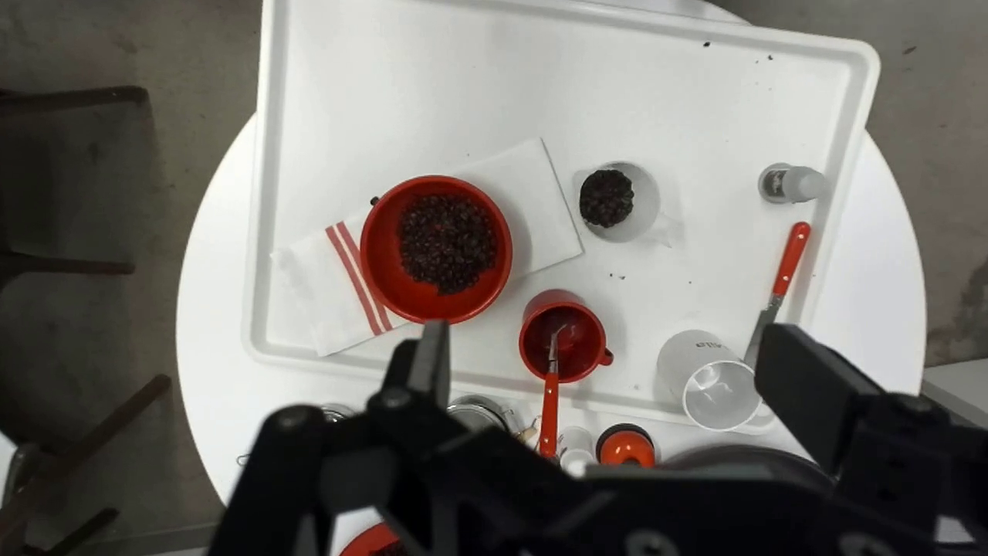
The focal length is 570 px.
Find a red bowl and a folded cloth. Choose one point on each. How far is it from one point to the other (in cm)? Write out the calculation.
Red bowl: pixel (384, 251), depth: about 63.8 cm
Folded cloth: pixel (533, 184), depth: about 63.7 cm
Offset across the image: about 18.4 cm
Depth offset = 63.8 - 63.7 = 0.1 cm
Straight-line distance = sqrt(offset across the image^2 + depth offset^2) = sqrt(18.4^2 + 0.1^2) = 18.4 cm
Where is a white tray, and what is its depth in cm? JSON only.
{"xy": [494, 84], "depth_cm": 62.1}
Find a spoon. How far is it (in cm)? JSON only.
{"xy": [550, 408], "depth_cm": 54.3}
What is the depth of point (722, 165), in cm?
63.0
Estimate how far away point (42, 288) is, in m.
1.542
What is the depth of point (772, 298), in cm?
65.3
